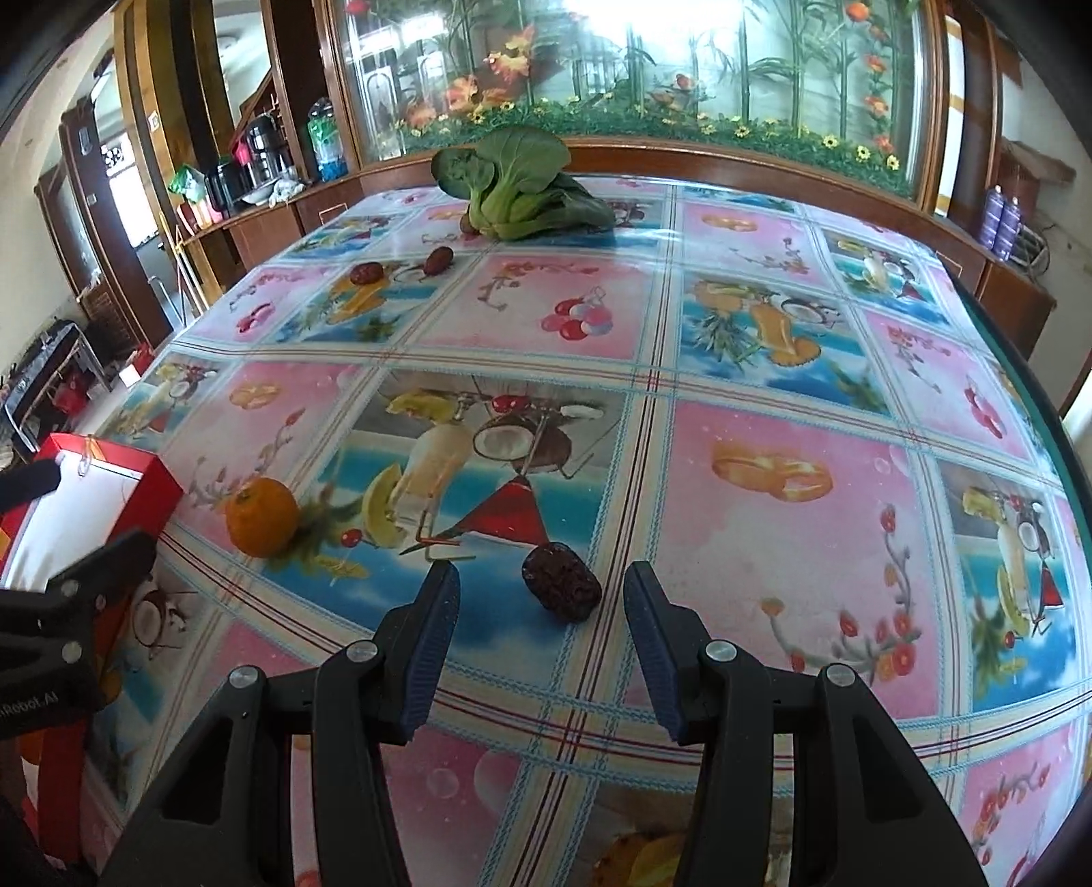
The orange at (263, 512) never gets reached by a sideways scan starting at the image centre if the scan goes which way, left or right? Right
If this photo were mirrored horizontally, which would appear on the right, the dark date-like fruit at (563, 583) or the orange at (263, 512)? The orange
